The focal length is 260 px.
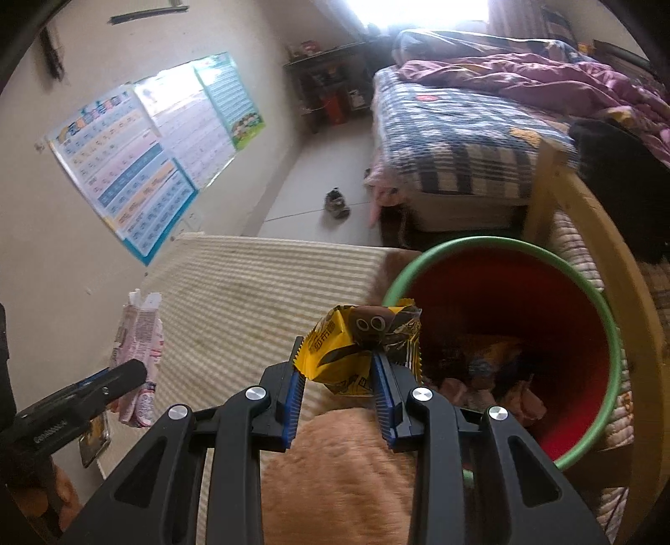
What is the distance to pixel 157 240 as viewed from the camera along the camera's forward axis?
718 mm

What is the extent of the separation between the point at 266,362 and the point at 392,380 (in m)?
0.214

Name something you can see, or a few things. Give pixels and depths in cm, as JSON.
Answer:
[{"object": "yellow snack wrapper", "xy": [360, 347], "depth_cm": 11.0}]

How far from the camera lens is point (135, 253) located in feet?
2.080

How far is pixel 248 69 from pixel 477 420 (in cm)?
185.9

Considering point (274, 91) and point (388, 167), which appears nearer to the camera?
point (388, 167)

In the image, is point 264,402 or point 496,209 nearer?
point 264,402

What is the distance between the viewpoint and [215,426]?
0.065m

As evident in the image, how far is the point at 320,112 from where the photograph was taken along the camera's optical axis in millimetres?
1959

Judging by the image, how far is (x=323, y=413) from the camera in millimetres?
208

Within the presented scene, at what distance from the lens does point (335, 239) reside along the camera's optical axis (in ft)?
3.466

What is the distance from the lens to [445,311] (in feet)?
0.939

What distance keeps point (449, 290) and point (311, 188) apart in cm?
127.0

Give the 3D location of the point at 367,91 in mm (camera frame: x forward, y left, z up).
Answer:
(1813, -281, 1702)

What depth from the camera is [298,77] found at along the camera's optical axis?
5.740 ft

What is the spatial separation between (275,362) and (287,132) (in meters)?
1.846

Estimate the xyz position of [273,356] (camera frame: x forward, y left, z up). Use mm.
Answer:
(272, 69, -81)

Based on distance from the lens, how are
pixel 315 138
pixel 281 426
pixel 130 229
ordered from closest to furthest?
pixel 281 426 < pixel 130 229 < pixel 315 138
